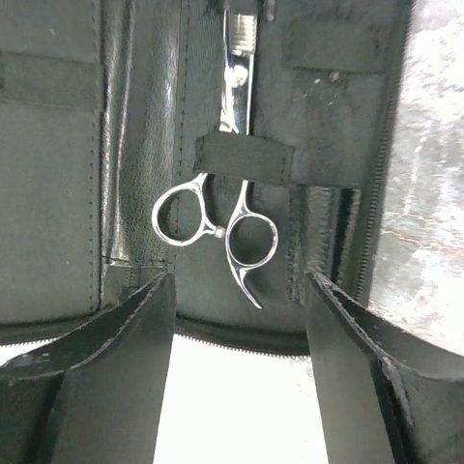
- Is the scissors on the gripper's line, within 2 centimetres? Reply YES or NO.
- NO
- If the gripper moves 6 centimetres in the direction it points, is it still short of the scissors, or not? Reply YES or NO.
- YES
